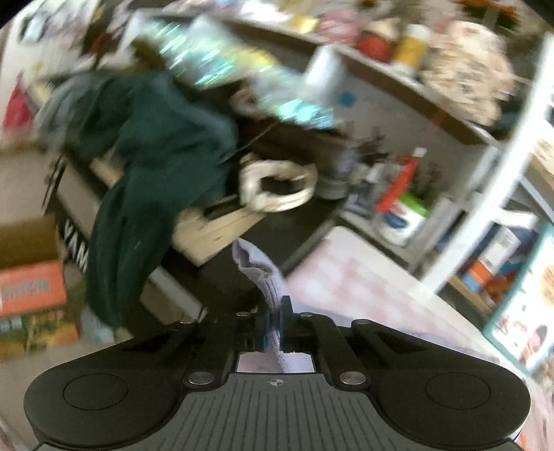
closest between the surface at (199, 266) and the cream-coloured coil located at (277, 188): surface at (199, 266)
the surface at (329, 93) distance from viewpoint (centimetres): 57
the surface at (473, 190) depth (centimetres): 37
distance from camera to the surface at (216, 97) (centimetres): 28
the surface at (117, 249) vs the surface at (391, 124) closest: surface at (117, 249)
